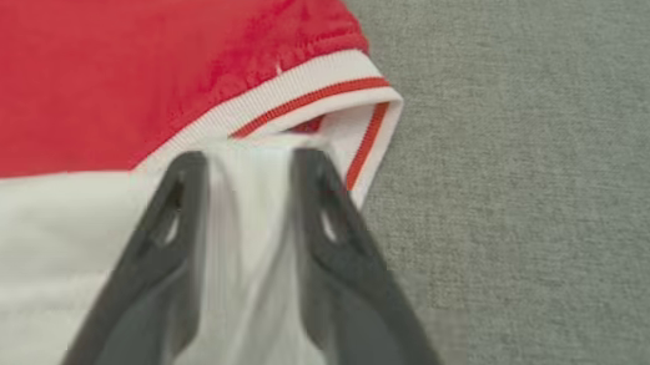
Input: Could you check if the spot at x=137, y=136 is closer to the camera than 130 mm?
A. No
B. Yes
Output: A.
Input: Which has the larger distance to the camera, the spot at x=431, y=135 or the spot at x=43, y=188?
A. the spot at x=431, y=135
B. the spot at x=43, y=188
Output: A.
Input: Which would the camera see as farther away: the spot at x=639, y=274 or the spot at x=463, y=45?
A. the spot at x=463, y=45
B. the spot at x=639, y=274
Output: A.
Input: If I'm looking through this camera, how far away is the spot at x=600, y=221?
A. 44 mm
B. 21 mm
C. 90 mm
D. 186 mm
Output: D.
